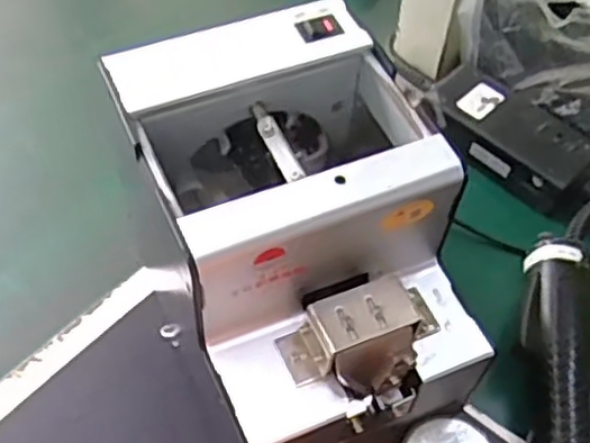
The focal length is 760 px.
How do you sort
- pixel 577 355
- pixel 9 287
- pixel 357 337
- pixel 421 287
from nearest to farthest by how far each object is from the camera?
1. pixel 357 337
2. pixel 421 287
3. pixel 577 355
4. pixel 9 287

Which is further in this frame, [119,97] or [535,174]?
[535,174]

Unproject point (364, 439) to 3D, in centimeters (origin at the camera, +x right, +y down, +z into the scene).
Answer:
(3.6, 11.2, 38.4)

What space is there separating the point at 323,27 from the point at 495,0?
17.8 centimetres

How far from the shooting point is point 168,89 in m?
0.343

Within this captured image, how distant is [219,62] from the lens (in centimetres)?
35.6

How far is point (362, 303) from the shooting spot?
33.0 centimetres

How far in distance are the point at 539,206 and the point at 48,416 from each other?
0.330 metres

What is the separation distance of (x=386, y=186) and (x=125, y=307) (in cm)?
18.8

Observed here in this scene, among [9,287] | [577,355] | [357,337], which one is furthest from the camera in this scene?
[9,287]

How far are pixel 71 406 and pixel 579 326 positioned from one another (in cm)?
27.8

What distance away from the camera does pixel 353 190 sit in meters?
0.320

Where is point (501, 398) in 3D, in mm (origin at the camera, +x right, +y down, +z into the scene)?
(118, 101, 429)

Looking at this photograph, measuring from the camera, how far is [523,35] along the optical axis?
50.0 centimetres

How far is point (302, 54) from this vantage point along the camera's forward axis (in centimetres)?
36.2

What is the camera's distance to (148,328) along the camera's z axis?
1.385 ft

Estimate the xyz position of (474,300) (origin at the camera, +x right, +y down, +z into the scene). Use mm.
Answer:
(108, 48, 458)

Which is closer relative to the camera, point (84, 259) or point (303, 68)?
point (303, 68)

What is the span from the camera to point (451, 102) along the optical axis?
1.673ft

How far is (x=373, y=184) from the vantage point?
0.322 meters

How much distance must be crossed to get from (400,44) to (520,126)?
4.37 inches

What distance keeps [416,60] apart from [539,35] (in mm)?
93

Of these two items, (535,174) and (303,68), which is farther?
(535,174)
